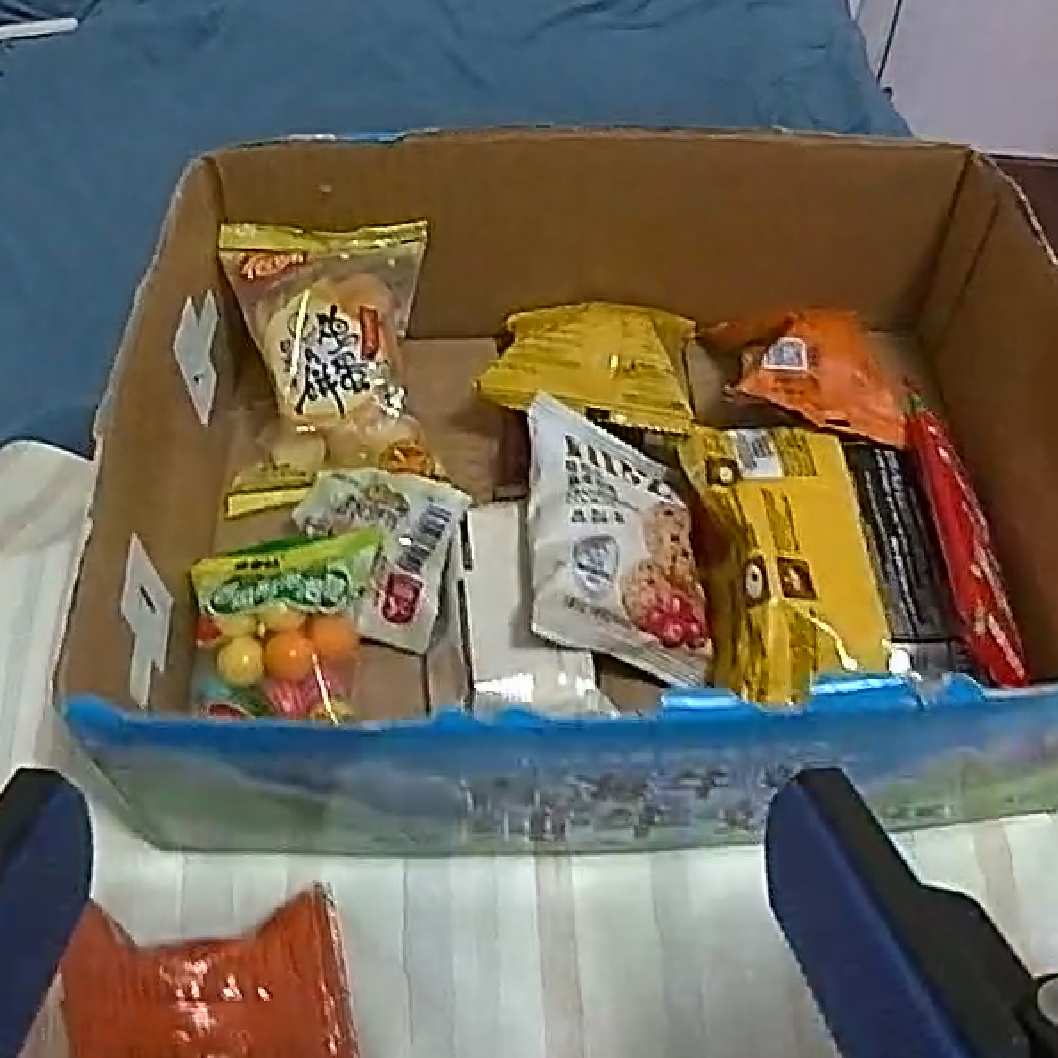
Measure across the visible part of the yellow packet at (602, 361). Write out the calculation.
Real size ≈ 7.0 cm
Endpoints: (506, 345), (683, 375)
Size in the image = √((683 - 506)² + (375 - 345)²) = 180 px
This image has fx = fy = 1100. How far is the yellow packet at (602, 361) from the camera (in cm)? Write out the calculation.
Distance = focal length · real size / size in the image = 1100 · 7.0 / 180 = 42.8 cm
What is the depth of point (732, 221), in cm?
43.3
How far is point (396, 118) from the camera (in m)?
1.170
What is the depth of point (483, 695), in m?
0.346
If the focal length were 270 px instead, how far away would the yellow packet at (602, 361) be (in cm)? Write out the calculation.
Distance = focal length · real size / size in the image = 270 · 7.0 / 180 = 10.5 cm
